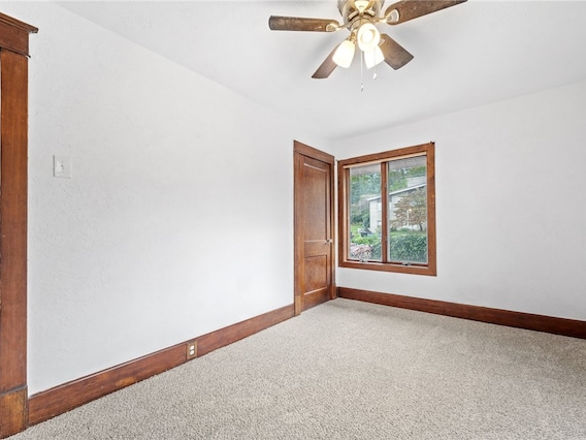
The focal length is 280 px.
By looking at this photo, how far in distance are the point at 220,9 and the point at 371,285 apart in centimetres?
368

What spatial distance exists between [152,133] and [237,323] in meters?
1.89

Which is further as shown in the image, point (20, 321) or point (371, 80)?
point (371, 80)

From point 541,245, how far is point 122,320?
156 inches

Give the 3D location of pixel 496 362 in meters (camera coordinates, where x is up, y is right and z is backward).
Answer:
(-1.16, 1.67, -2.31)

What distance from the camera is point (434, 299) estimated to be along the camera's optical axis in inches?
142

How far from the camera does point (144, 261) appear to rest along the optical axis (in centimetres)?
214

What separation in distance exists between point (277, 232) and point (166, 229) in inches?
54.9

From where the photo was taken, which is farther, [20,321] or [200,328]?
[200,328]

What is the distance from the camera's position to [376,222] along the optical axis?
4257mm

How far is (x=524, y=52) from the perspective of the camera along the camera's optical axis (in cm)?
226

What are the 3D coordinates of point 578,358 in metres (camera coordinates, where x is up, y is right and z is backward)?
(-1.15, 2.37, -2.34)

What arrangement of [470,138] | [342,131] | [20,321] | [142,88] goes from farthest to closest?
1. [342,131]
2. [470,138]
3. [142,88]
4. [20,321]

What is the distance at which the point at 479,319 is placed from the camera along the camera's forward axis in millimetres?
3294

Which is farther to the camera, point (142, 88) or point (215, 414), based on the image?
point (142, 88)

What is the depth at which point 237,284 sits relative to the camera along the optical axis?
288 centimetres

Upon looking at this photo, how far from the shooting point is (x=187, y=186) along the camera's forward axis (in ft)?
8.00

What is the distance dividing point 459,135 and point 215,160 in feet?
9.63

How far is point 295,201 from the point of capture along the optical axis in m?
3.68

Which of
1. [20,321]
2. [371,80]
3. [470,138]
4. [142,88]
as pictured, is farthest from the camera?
[470,138]

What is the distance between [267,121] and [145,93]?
1411mm

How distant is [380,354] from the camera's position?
8.09 feet

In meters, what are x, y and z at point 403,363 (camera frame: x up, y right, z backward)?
(-1.17, 0.91, -2.31)
